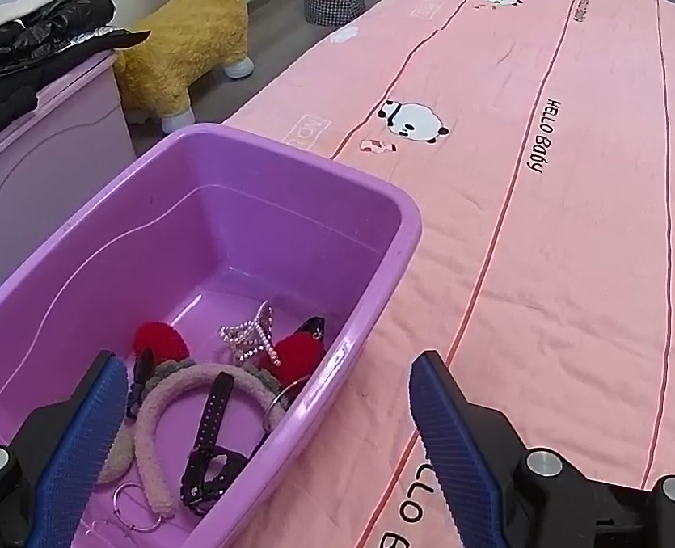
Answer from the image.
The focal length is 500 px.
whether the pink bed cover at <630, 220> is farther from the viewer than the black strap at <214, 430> yes
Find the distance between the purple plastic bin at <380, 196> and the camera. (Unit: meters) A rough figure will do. about 0.40 m
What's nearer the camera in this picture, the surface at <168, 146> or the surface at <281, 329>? the surface at <168, 146>
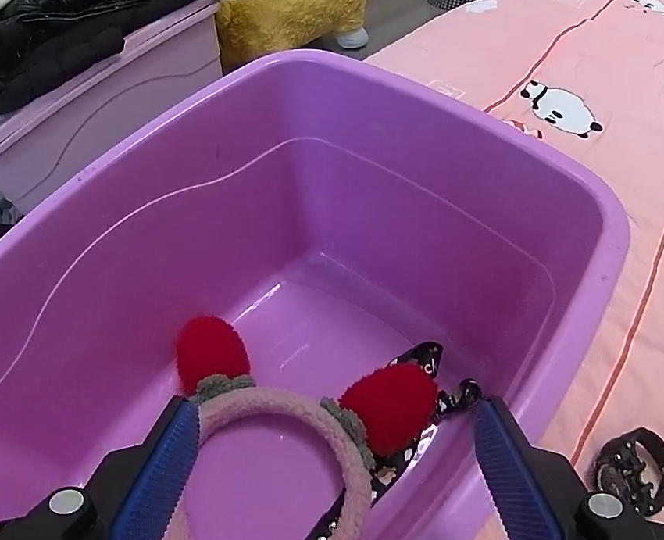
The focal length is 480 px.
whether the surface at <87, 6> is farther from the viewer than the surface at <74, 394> yes
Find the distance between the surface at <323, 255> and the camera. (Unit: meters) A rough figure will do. about 0.42 m
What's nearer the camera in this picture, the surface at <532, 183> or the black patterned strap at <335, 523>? the surface at <532, 183>
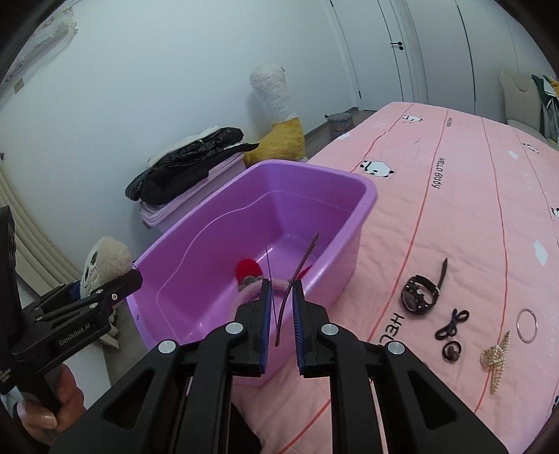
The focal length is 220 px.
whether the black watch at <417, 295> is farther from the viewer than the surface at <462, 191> no
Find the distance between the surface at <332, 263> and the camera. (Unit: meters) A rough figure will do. about 0.21 m
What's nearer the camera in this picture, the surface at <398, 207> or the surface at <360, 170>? the surface at <398, 207>
